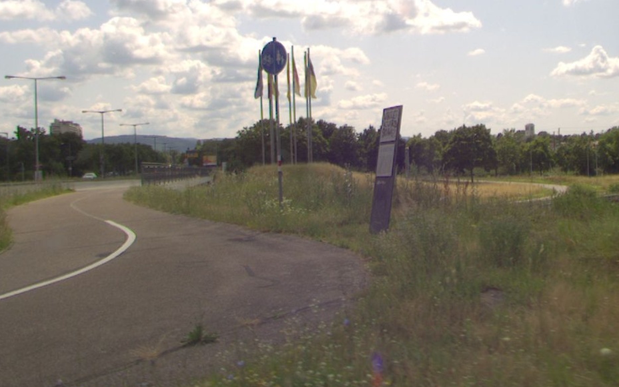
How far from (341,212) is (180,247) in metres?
3.25

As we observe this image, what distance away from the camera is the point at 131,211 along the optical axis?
1661 centimetres

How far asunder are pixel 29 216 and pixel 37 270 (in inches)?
339

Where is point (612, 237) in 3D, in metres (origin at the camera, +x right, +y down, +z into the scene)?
(3.34, 0.48, 6.94)

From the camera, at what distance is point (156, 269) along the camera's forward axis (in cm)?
855

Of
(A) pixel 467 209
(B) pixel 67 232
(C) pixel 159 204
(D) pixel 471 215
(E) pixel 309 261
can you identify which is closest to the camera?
(E) pixel 309 261

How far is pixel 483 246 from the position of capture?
753cm

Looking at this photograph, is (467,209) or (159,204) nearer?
(467,209)

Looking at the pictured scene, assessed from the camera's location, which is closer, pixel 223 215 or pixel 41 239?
pixel 41 239

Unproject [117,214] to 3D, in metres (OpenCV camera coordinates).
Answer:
(-4.45, 0.44, 16.10)

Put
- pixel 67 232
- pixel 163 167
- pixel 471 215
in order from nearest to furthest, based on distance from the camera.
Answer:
1. pixel 471 215
2. pixel 67 232
3. pixel 163 167

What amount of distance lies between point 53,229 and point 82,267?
513cm

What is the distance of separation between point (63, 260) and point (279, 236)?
3147 millimetres

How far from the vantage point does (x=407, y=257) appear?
7077 mm

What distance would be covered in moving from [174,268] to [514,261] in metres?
4.31

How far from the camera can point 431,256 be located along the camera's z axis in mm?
6655

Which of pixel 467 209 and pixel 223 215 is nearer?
pixel 467 209

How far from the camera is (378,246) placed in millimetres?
8487

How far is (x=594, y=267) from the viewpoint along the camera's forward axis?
6.83 meters

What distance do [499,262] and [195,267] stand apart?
12.4ft

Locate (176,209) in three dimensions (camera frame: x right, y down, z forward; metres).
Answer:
(-2.99, 0.33, 15.50)

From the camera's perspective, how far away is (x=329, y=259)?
8.58m

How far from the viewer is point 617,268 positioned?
6.80 metres
